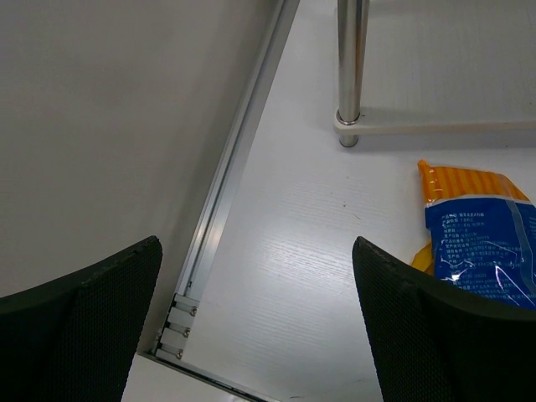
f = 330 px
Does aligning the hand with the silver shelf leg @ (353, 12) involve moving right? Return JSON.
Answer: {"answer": true}
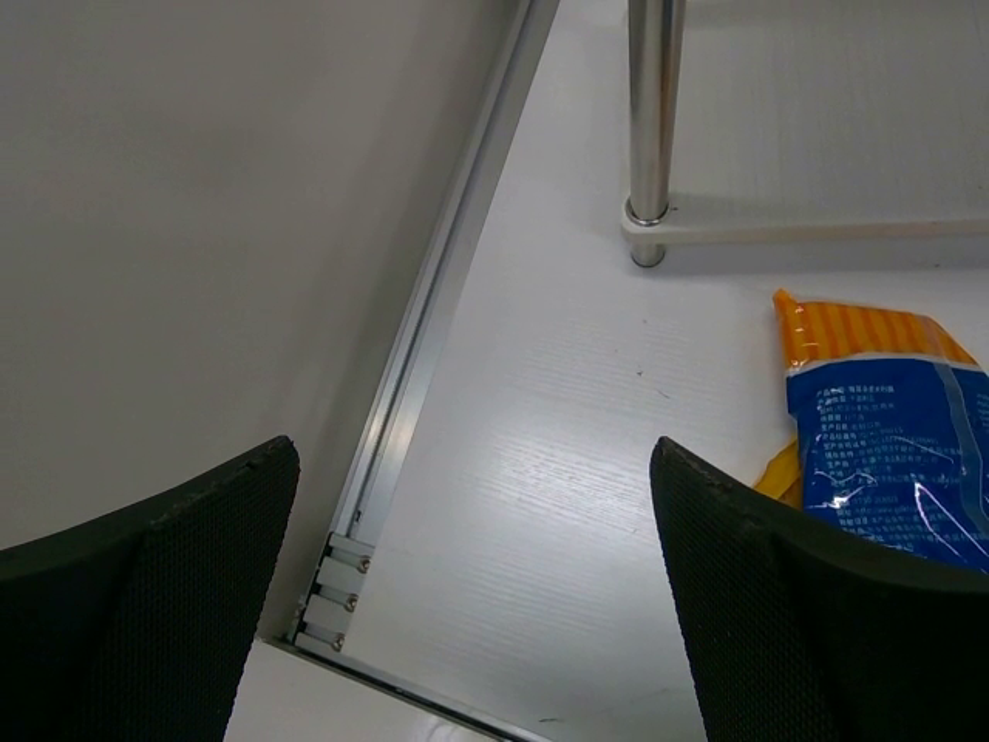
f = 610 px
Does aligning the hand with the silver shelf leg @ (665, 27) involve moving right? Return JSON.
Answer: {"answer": true}
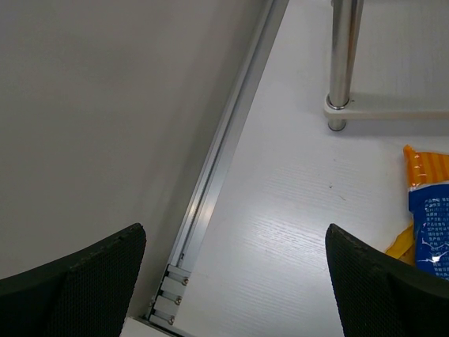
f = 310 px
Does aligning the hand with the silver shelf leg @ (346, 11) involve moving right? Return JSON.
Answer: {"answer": true}
